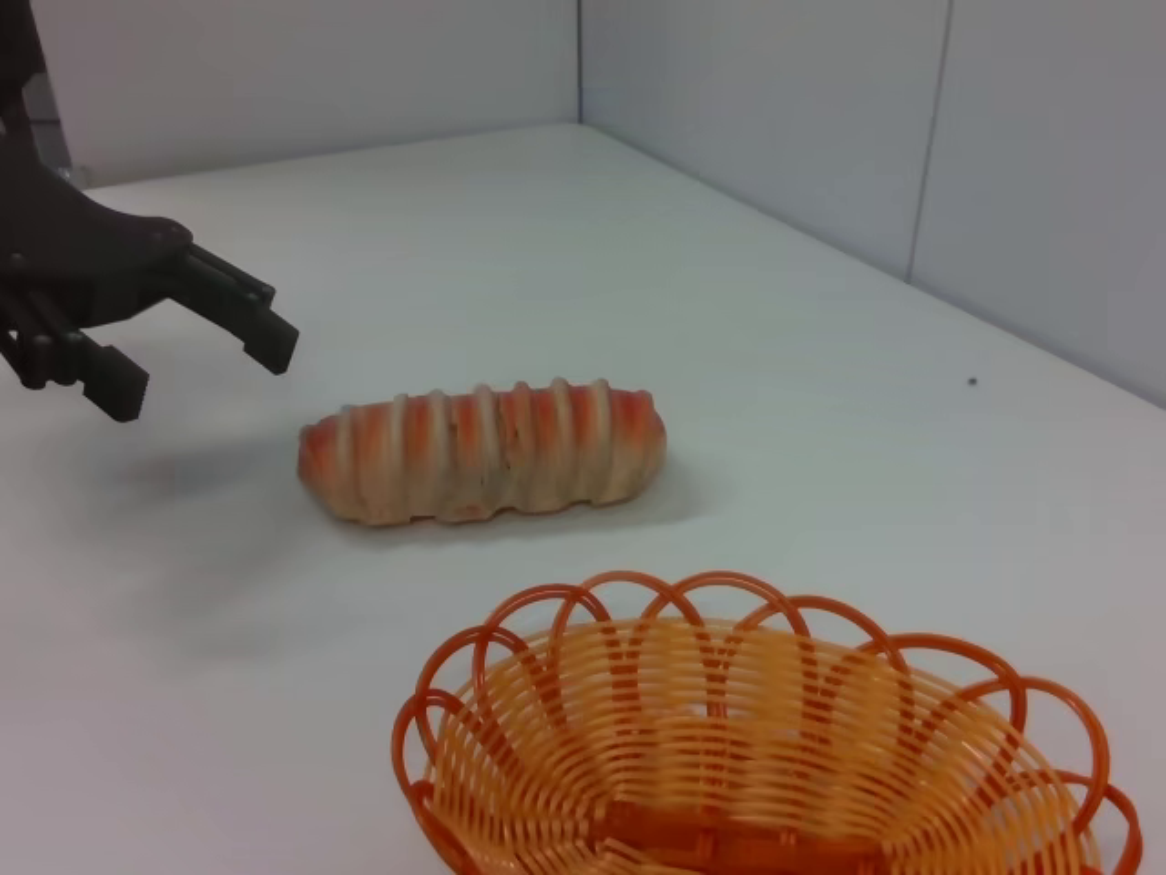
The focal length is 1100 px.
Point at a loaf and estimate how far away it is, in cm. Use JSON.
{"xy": [532, 451], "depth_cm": 42.6}
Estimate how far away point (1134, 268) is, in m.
0.508
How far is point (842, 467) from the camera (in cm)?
46.7
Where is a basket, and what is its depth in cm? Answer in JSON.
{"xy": [665, 739], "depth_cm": 30.6}
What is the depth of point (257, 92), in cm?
85.6
